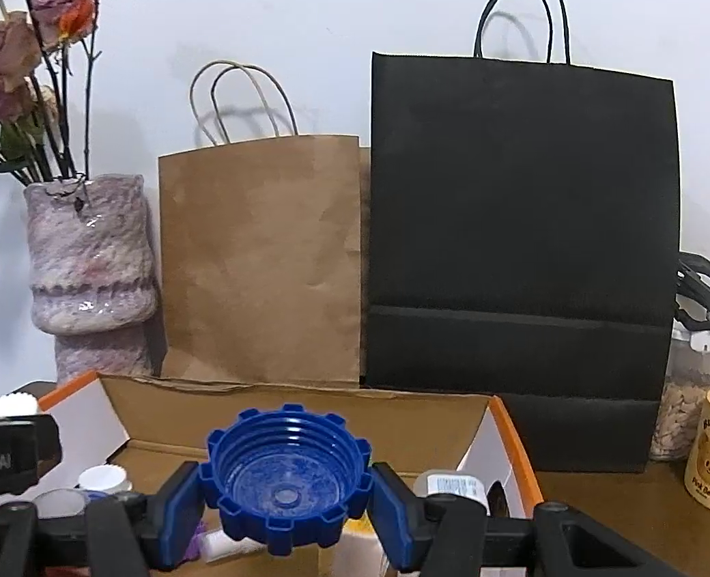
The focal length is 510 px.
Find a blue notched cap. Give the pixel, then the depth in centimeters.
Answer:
(285,479), 13.9 centimeters

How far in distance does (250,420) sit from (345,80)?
40.5 centimetres

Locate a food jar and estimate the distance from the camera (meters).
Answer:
(704, 387), 0.364 meters

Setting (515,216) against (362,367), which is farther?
(362,367)

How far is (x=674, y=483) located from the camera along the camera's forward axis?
0.34 metres

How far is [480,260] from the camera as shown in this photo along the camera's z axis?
1.225 ft

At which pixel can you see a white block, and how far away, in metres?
(358, 565), 0.221 metres

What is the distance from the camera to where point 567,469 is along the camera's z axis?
1.234 ft

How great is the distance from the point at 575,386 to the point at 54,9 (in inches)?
19.62

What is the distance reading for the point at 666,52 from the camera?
41.6 centimetres

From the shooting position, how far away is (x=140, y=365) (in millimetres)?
477

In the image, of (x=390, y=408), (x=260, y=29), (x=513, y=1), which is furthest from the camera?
(x=260, y=29)

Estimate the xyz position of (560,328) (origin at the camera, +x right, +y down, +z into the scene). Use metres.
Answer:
(0.159, 0.027, 0.368)

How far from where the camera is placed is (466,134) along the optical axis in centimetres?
36.5

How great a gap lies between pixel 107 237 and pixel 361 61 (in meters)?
0.29

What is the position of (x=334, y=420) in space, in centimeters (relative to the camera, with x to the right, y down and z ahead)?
(-0.6, 4.1, 15.3)

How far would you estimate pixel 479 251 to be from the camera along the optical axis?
0.37m

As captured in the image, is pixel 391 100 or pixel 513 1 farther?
pixel 513 1

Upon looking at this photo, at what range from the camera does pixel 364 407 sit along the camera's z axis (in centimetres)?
36.6

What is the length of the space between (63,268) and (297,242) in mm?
214
